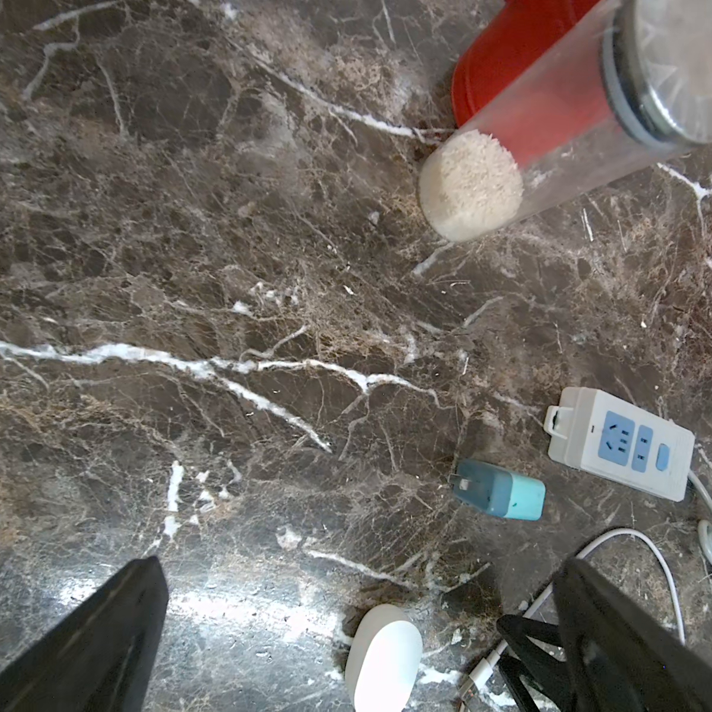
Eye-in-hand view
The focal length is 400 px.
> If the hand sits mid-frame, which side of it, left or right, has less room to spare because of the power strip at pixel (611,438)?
Right
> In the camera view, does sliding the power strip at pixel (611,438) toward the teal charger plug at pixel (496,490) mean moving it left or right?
Left
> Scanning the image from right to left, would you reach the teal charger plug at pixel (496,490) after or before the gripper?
Before
